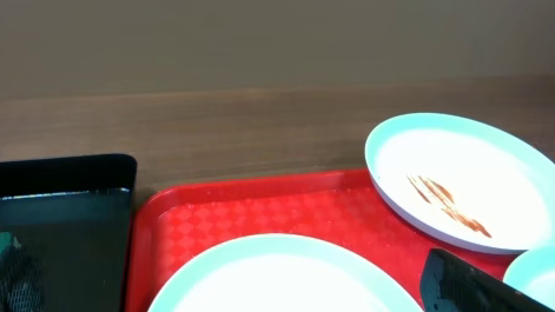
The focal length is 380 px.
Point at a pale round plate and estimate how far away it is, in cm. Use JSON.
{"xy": [282, 287], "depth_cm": 28.6}
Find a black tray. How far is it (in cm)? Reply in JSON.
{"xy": [57, 200], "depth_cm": 37.8}
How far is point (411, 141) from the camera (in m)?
0.426
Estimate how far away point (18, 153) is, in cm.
46.1
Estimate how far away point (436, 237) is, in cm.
32.1
